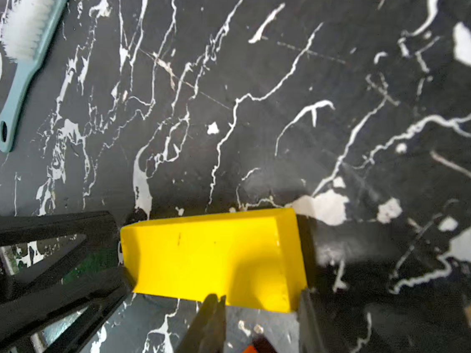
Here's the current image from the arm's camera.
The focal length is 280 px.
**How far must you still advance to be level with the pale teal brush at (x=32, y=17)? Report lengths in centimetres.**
13.4 centimetres

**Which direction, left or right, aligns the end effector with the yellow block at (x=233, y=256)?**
left

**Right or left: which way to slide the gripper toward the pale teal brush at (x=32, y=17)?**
left

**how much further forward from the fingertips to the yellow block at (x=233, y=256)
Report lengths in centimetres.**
0.9 centimetres

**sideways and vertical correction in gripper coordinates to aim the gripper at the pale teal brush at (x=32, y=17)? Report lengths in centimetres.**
left by 15.1 centimetres, up by 7.7 centimetres

